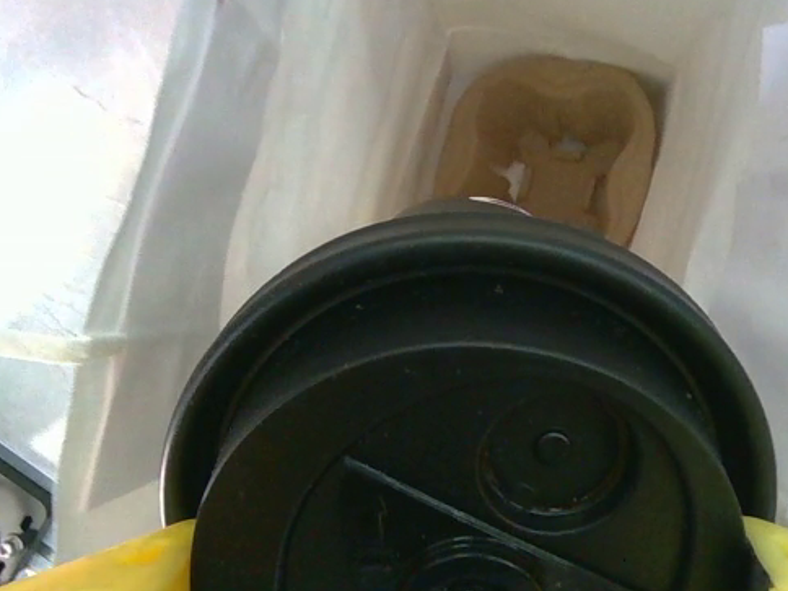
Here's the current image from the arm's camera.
Suppose the left side of the image were blacked out. Would the carrier seen at [547, 152] be hidden?
=> No.
Taking min over x of the image's centre point and the carrier seen at [547, 152], which would be picked, the centre or the object?
=> The centre.
Would the takeout coffee seen at [472, 461] have a bigger row number than the carrier seen at [547, 152] in an image array where row 0 is the top?
=> Yes.
If I tell someone to run a cable straight from the camera to one object, which needs less cable, the takeout coffee seen at [472, 461] or the carrier seen at [547, 152]?
=> The takeout coffee.
Would a student be correct in claiming the camera is closer to the takeout coffee seen at [472, 461] than to the carrier seen at [547, 152]?
=> Yes.
